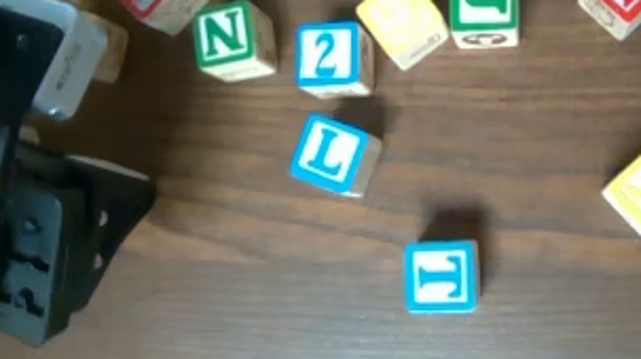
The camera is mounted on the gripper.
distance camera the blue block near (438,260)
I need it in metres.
About 0.302 metres.
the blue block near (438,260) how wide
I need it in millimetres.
About 32 millimetres.
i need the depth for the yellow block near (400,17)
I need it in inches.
About 12.4 inches.
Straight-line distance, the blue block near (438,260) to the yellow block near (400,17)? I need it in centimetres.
About 11.2 centimetres.
